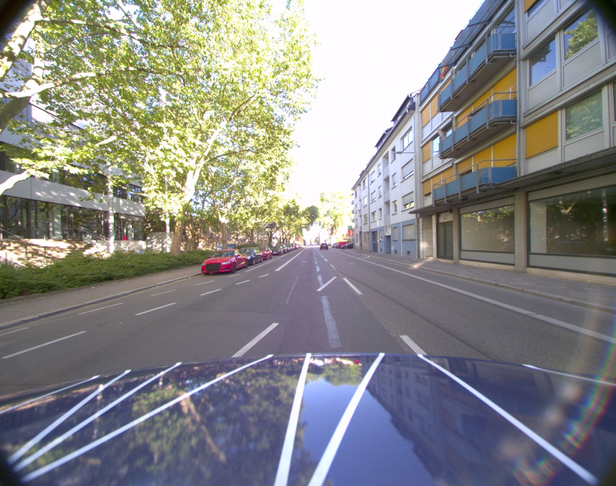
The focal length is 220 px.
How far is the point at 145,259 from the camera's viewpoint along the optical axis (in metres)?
12.7

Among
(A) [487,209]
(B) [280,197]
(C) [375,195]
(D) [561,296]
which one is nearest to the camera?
(D) [561,296]

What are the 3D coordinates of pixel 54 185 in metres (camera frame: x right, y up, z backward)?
(-21.31, 4.97, -18.06)

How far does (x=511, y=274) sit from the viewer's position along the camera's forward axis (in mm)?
9478

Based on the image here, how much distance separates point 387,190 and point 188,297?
2444 cm

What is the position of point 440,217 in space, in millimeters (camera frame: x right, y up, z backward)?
(8936, 1864, -14742)

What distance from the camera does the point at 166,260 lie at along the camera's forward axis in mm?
13405

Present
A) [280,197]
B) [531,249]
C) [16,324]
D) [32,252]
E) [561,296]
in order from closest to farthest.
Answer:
[16,324]
[561,296]
[531,249]
[32,252]
[280,197]

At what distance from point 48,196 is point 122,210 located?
6933 mm

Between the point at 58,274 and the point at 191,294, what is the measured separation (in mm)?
5235

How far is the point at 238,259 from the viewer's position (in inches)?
535

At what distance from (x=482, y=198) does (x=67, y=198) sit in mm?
31121

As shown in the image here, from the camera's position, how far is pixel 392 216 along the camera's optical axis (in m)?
23.3

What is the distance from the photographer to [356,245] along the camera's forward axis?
43369 mm

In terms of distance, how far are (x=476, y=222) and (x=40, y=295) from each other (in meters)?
19.6

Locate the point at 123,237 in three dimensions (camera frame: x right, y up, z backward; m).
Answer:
(-21.79, 0.96, -25.38)

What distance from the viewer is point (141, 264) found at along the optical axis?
38.3 ft

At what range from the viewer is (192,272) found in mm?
13750

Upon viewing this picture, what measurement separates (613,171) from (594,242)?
10589 mm

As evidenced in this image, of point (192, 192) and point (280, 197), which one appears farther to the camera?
point (280, 197)

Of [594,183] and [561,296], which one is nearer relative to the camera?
[561,296]

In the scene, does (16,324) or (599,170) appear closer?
(16,324)

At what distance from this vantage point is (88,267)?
29.6 feet
